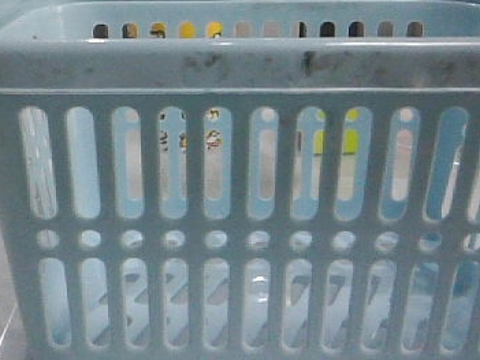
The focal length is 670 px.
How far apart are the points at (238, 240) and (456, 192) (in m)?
0.096
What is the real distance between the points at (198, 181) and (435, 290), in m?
0.124
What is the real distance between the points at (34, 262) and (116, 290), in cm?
4.0
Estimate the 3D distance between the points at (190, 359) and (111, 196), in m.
0.097
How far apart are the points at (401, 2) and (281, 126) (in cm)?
22.3
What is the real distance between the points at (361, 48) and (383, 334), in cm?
14.9
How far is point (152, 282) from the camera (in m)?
0.314
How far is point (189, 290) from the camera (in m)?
0.316
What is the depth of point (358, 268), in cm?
30.8
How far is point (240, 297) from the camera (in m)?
0.317
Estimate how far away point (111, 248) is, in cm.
30.6
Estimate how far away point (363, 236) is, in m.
0.299
